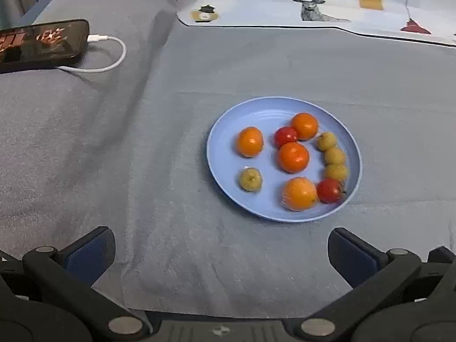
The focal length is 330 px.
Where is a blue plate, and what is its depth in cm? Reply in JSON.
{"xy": [268, 113], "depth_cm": 45.2}
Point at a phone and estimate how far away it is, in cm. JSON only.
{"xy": [40, 46], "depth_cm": 30.0}
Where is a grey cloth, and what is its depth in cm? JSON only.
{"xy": [46, 157], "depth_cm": 25.7}
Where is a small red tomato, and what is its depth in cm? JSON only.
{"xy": [285, 135], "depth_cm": 41.0}
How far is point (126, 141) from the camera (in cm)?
40.8
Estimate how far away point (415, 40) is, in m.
0.599
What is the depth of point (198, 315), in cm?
30.5
